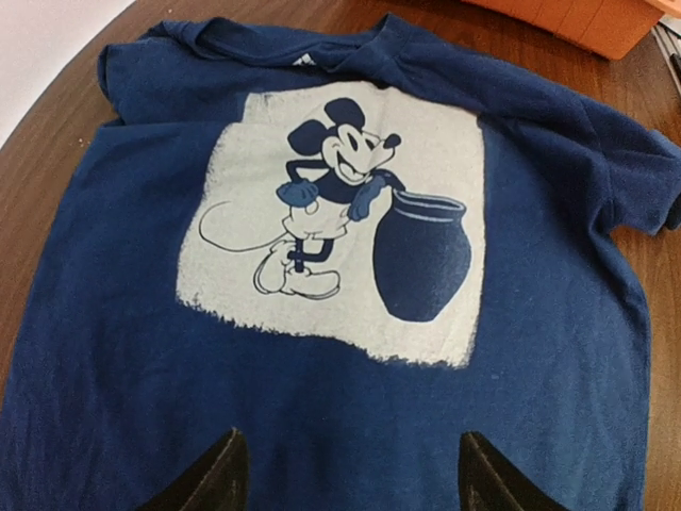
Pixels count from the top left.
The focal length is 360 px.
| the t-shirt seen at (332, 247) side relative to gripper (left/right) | Left. |
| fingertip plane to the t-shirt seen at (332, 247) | 11.6 cm. |
